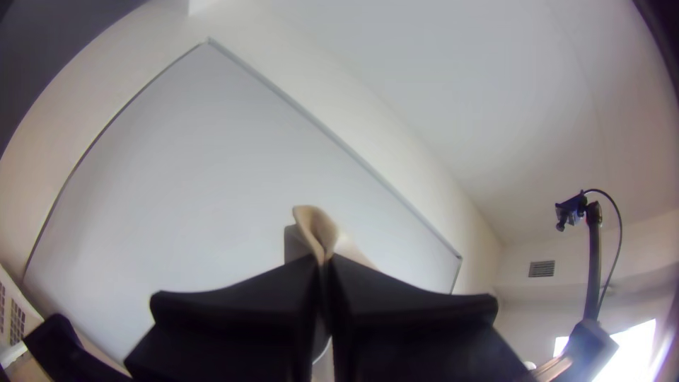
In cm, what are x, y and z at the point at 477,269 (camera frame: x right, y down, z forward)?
(107.8, 50.9, 139.4)

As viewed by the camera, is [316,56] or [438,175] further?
[438,175]

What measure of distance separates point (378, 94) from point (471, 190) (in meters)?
0.878

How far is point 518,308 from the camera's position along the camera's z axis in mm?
1456

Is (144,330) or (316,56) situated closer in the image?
(144,330)

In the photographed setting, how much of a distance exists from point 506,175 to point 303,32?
143.9 centimetres

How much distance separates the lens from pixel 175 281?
0.670 m

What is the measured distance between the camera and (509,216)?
1387 millimetres

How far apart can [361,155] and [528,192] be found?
1.162 m

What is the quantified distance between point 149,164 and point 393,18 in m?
1.176

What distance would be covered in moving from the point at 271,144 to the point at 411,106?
0.780m

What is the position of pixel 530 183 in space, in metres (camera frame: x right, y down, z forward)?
(1.288, -0.076, 1.107)

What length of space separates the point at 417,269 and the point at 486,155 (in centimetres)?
76.2

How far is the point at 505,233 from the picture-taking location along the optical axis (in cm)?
152.2

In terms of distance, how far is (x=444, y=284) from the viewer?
3.976 ft

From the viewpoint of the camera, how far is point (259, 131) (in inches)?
35.82

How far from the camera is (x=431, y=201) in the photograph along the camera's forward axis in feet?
4.134

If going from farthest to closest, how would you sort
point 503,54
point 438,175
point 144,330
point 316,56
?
point 438,175, point 316,56, point 503,54, point 144,330

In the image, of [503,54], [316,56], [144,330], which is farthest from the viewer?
[316,56]

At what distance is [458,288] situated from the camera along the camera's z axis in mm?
1267

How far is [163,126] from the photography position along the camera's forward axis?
745mm

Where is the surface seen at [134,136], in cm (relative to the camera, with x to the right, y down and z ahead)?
(-69.4, -22.1, 68.8)

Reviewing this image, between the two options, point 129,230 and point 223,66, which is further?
point 223,66
